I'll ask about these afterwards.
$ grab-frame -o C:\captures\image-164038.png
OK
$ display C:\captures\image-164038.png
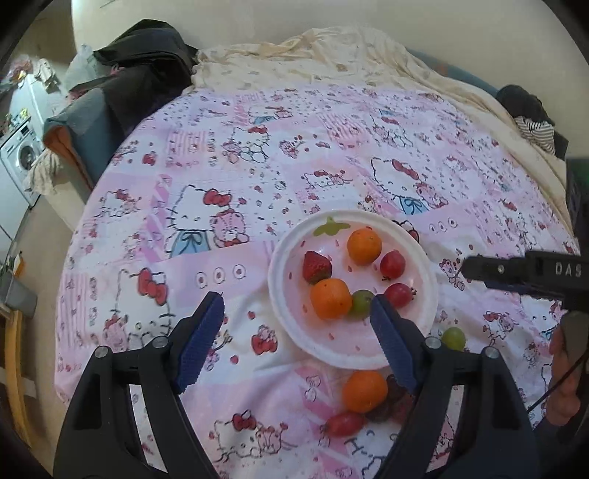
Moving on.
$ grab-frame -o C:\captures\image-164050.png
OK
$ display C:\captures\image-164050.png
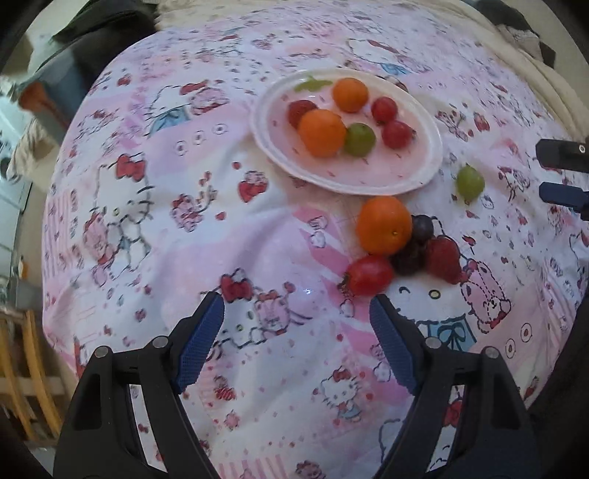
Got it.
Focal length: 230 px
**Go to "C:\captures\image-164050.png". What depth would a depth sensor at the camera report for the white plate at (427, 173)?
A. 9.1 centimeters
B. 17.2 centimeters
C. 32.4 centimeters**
B

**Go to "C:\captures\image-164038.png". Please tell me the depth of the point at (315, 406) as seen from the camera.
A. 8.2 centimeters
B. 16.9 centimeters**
B

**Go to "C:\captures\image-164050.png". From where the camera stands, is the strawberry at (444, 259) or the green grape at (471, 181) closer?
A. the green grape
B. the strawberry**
B

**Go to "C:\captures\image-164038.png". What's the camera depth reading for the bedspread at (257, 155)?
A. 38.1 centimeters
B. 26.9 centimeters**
A

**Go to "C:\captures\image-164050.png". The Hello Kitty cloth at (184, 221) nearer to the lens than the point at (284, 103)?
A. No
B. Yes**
B

